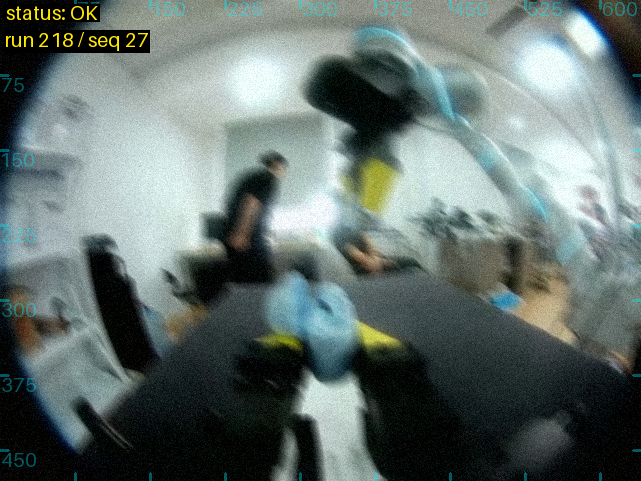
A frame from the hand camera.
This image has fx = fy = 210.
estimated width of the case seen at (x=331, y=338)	24mm
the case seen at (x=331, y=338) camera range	85mm
